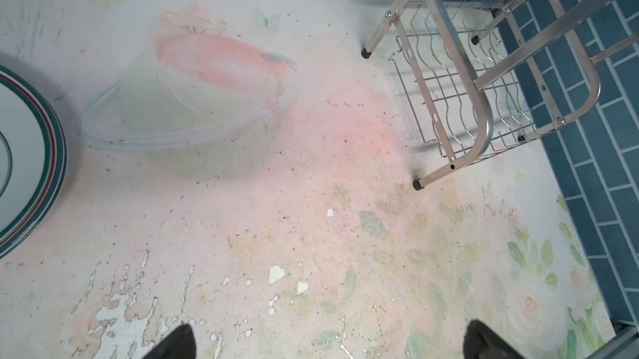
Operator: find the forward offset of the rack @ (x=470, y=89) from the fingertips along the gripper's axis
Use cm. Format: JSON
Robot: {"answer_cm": 25.1}
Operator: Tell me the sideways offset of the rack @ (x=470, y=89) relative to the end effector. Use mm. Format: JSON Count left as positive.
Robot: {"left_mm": -158}
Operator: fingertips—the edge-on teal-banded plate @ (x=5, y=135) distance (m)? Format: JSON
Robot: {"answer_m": 0.354}
